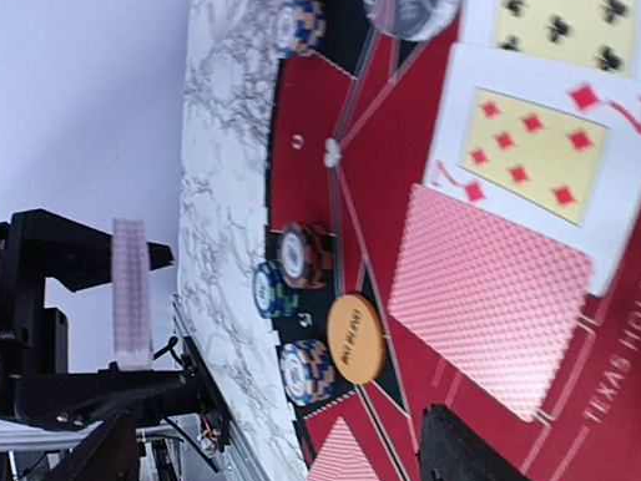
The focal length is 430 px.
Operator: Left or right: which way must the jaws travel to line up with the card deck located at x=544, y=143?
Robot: right
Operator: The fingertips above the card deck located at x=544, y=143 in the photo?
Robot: no
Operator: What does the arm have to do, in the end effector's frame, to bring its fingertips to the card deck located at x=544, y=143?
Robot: right by 8.6 cm; up by 5.6 cm; forward by 5.5 cm
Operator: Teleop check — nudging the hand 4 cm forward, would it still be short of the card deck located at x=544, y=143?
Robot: yes
